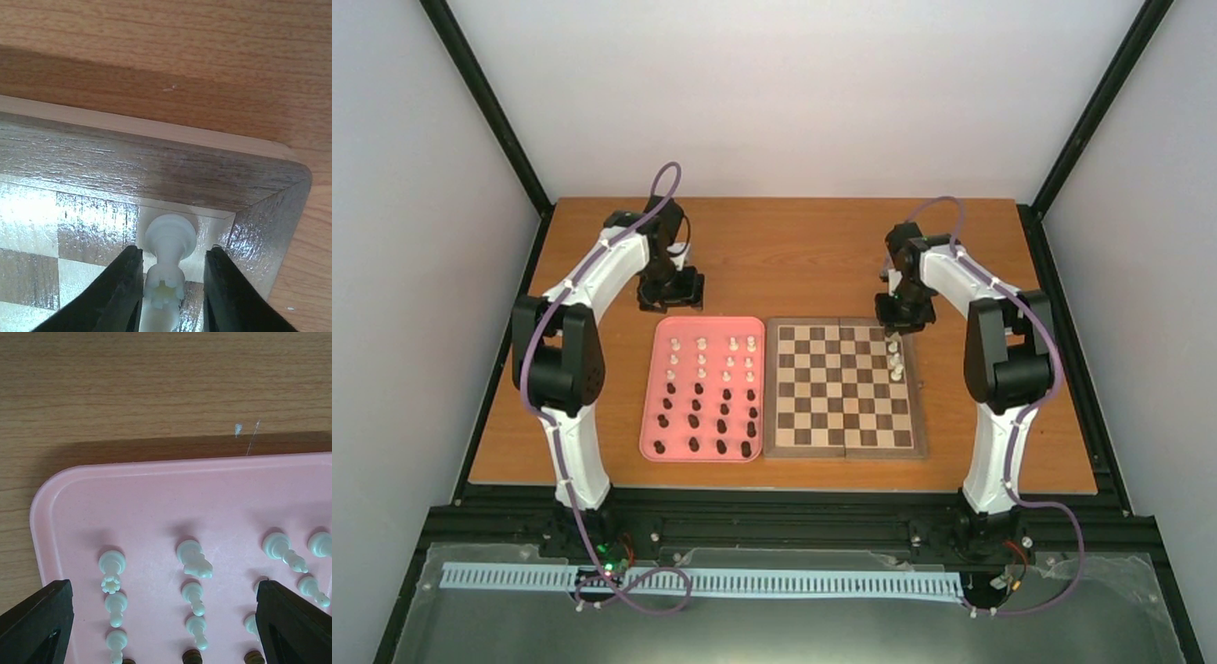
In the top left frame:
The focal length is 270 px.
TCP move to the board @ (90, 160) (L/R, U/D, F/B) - 2.8cm to the left / 3.5cm up / 0.9cm forward
